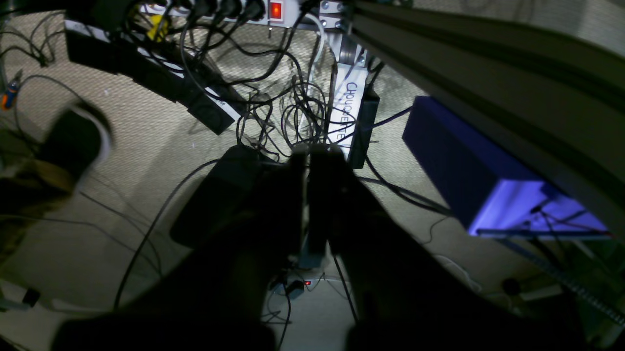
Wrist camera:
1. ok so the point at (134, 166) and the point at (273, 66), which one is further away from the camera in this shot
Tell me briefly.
The point at (134, 166) lies farther out.
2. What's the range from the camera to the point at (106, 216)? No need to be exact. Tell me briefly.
Roughly 698 millimeters.
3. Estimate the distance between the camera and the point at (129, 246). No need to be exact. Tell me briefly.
It's about 766 millimeters away.
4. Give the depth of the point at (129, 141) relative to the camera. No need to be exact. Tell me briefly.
It's 583 millimeters away.
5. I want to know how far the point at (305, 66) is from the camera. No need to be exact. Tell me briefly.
I'd estimate 514 millimeters.
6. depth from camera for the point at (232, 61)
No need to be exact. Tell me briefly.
I'd say 501 millimeters.
